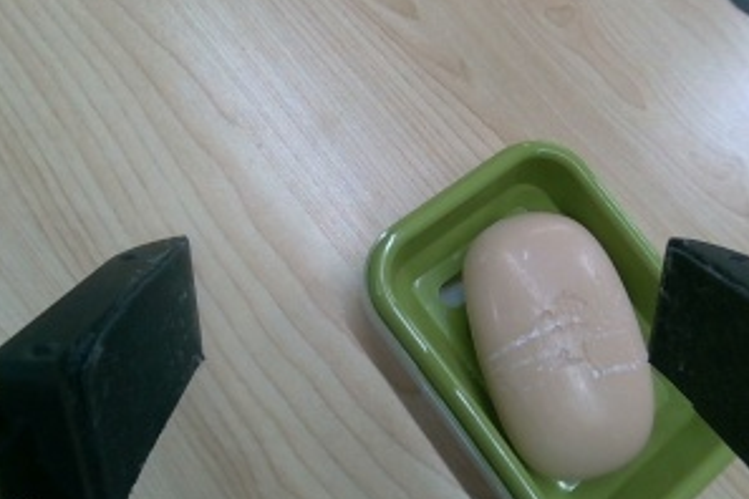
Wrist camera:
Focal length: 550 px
> How far should the jaws open to grab the pale pink oval soap bar?
0.054 meters
> In the real world, how long is the pale pink oval soap bar?
0.089 meters
> Quick one: depth of the pale pink oval soap bar?
0.181 meters
